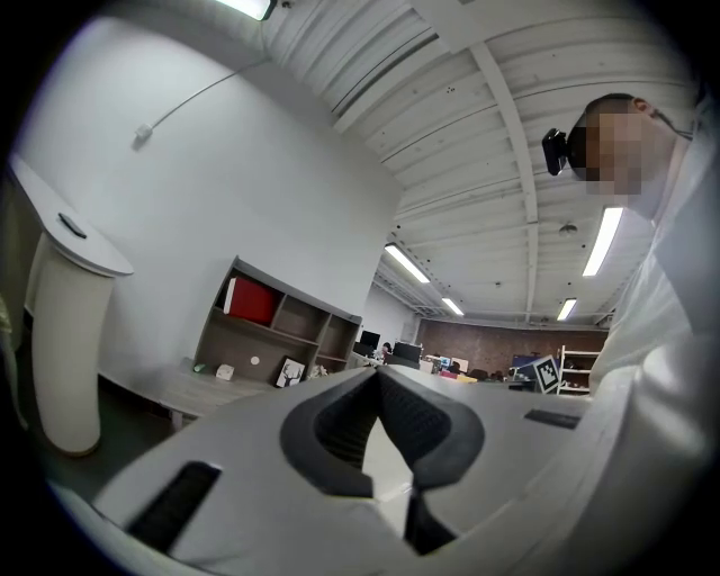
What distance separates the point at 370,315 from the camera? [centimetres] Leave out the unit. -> 415.3
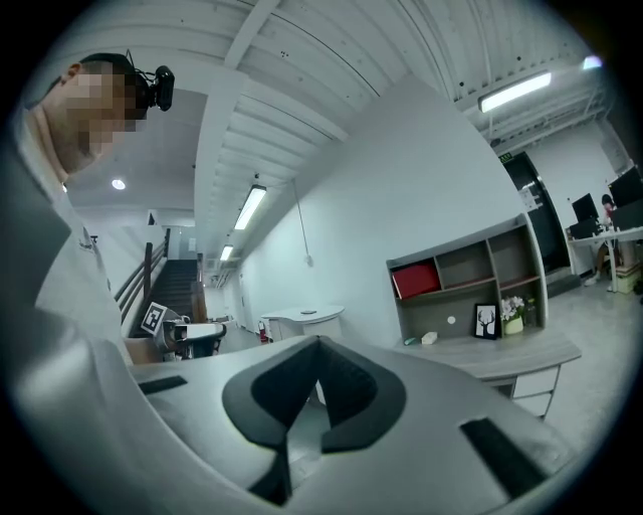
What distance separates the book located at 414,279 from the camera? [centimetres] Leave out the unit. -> 83.1
